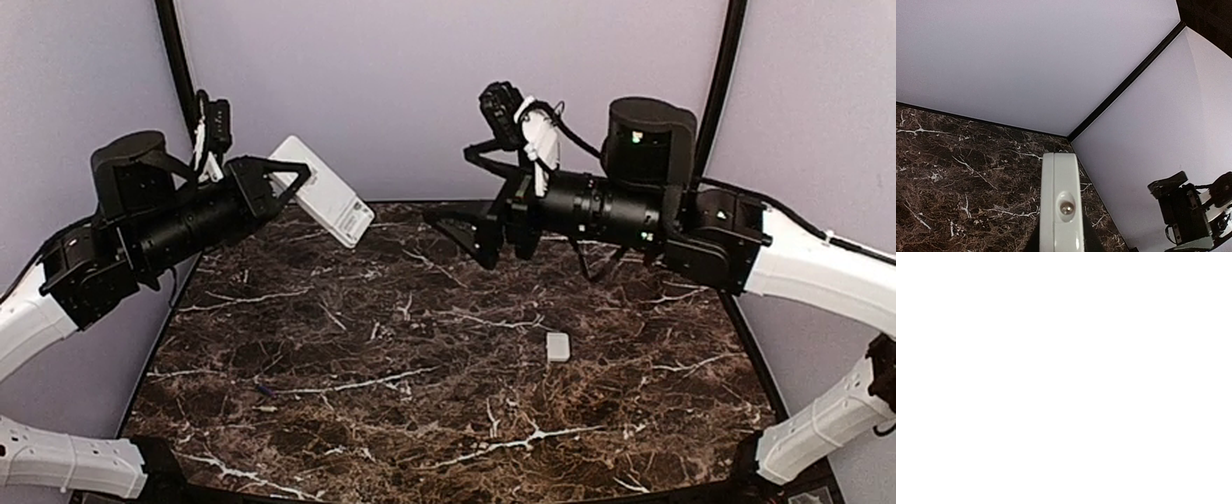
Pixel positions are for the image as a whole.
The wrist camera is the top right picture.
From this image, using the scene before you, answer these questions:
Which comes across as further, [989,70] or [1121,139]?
[1121,139]

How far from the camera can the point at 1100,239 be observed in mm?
65

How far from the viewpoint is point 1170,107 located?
73.5cm

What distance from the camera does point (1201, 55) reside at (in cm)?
63.3

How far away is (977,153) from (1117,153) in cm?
66.5

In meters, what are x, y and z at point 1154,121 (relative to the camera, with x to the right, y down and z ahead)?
(0.457, -0.023, 0.779)

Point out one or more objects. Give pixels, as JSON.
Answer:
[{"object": "small clear bulb", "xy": [1065, 208]}]

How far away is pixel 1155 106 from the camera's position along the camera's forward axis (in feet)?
2.575

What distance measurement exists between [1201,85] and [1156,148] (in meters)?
0.371

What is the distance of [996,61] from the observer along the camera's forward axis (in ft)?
1.742

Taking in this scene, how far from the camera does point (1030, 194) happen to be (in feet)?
1.886

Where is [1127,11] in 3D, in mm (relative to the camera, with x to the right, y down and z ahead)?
(265, -447, 565)

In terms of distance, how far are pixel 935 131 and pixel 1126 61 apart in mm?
842

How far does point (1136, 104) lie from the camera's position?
861mm

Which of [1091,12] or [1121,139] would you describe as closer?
[1091,12]

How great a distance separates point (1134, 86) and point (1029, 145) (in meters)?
0.611

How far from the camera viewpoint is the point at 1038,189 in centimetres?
61.3

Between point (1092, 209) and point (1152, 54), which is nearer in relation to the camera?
point (1092, 209)
